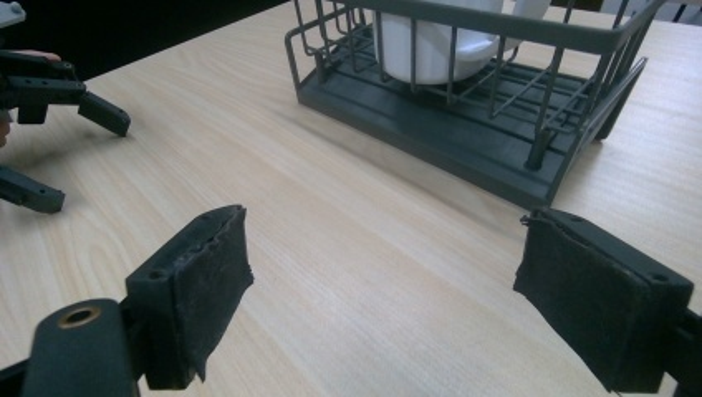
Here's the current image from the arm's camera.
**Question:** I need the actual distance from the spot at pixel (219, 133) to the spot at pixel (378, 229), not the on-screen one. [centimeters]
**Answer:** 17.7 centimeters

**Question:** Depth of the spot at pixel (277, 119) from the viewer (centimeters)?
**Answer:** 31.6 centimeters

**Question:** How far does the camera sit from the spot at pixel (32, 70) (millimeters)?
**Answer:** 282 millimeters

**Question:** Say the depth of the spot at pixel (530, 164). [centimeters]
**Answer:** 21.1 centimeters

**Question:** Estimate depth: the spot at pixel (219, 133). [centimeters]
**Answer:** 31.0 centimeters

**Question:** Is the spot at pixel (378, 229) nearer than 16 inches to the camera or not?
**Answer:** Yep

